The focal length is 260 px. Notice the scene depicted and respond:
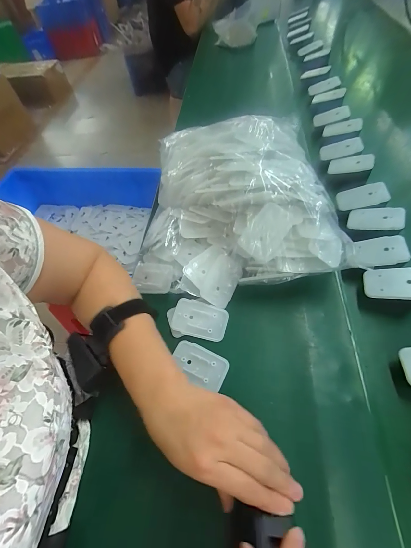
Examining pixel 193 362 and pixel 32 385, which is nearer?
pixel 32 385

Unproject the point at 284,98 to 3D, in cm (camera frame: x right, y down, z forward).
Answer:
(24.3, -53.9, 79.7)

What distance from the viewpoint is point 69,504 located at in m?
0.244

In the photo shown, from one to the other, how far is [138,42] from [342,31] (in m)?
1.628

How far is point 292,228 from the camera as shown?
0.320 meters

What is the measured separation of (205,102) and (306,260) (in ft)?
3.434

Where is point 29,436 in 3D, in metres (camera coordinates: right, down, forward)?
(-0.110, 0.102, 0.162)

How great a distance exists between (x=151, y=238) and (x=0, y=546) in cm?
32.8

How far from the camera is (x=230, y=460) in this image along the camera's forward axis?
206 mm

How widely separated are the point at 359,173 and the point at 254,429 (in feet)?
1.398

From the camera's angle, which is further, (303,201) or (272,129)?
(272,129)

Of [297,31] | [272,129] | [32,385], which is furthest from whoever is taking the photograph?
[297,31]

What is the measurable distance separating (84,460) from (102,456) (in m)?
0.030

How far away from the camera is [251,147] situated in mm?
356

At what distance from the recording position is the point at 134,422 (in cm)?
31.2

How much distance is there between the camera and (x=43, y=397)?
171mm

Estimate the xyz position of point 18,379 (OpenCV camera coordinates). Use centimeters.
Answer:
(-12.2, 6.8, 16.9)

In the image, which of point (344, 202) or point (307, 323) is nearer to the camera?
point (307, 323)

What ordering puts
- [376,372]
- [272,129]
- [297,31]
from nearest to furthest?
[376,372] → [272,129] → [297,31]

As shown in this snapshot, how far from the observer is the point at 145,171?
73.0 cm

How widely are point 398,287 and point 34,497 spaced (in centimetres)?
38.1

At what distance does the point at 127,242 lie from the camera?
2.198 feet

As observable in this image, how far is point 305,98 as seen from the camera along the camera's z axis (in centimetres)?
58.9
